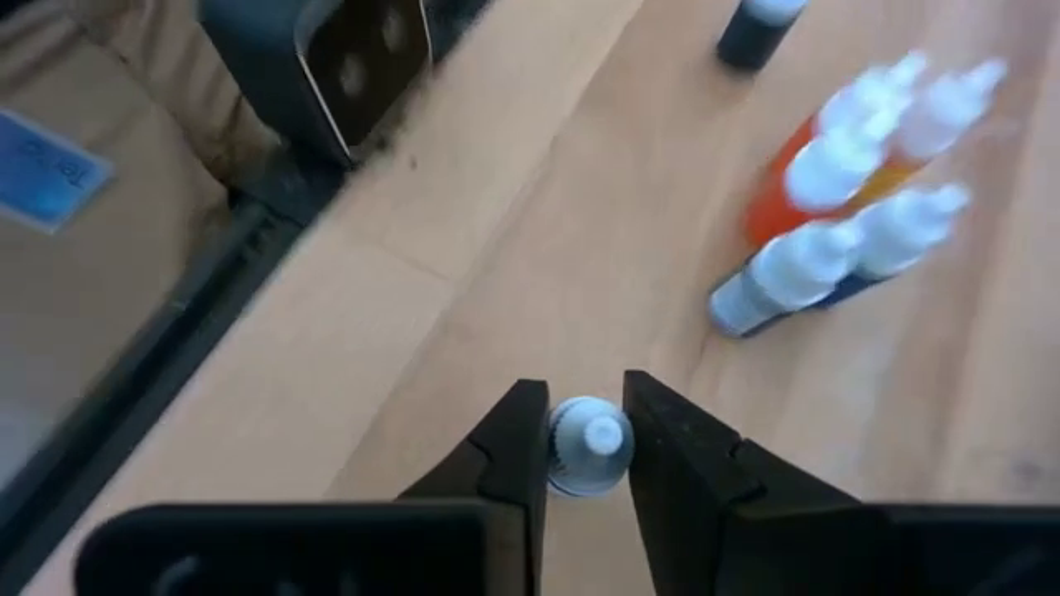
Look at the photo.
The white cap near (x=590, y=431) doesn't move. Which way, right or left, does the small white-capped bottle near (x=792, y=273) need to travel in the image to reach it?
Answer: left
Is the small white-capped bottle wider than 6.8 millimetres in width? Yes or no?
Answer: yes
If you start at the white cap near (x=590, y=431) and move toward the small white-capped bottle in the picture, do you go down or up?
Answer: up
